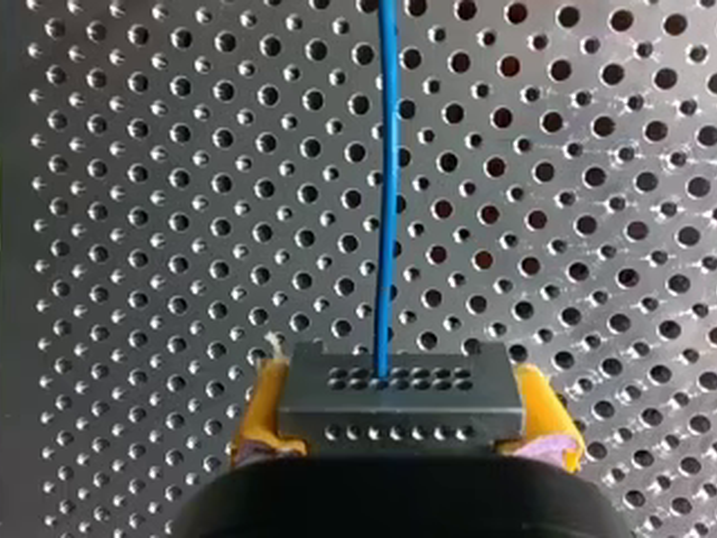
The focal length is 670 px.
**I want the one farther from the camera, the surface at [500, 135] or the surface at [101, 357].
[a] the surface at [101, 357] [b] the surface at [500, 135]**
a

**How far do you reckon the surface at [500, 135] is from the surface at [117, 93]?
[a] 110 mm [b] 45 mm [c] 70 mm [d] 171 mm**
d

**Depth of the surface at [686, 247] from the viewer?
[a] 53 mm [b] 272 mm [c] 91 mm [d] 157 mm**
b

**Work out how far the surface at [43, 236] is from the camera's viewpoint.
[a] 575 mm [b] 335 mm [c] 989 mm**
b

**How far is the surface at [189, 355] from me, looking through this camera?
[a] 160 mm [b] 331 mm [c] 684 mm**
b

**Estimate how far from the lens the surface at [117, 93] is.
[a] 170 mm [b] 93 mm [c] 571 mm [d] 311 mm**
d

**Measure the surface at [686, 247] to the surface at [189, 355], straight line.
[a] 230 mm [b] 108 mm**
a

